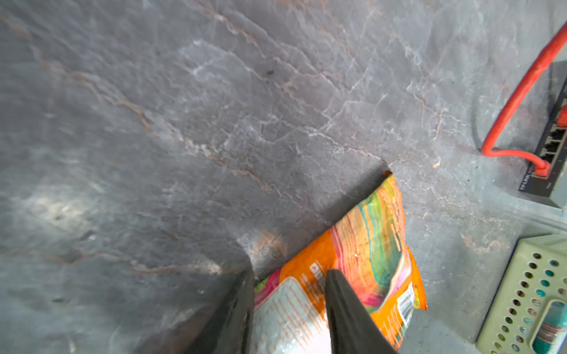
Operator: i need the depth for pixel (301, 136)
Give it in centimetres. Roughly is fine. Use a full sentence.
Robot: The camera sees pixel (301, 136) at a depth of 9 centimetres.
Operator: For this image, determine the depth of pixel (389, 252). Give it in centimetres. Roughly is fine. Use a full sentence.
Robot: Measured from the camera, pixel (389, 252) is 12 centimetres away.
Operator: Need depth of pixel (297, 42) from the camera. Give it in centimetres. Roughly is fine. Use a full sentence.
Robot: Measured from the camera, pixel (297, 42) is 8 centimetres away.
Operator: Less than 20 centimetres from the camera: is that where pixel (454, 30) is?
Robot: yes
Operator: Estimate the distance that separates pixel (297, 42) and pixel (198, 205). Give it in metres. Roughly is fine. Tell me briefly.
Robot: Straight-line distance, pixel (297, 42) to pixel (198, 205): 0.07 metres.
